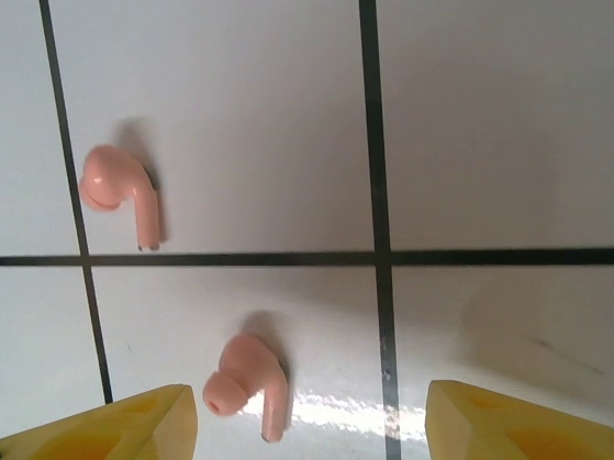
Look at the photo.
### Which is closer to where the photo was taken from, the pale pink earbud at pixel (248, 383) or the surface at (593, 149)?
The surface at (593, 149)

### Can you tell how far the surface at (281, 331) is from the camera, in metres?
0.120 metres

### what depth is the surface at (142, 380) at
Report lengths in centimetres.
14.2 centimetres

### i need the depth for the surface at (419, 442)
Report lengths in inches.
4.3 inches

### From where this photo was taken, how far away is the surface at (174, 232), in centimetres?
12.8 centimetres

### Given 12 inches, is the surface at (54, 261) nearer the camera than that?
Yes

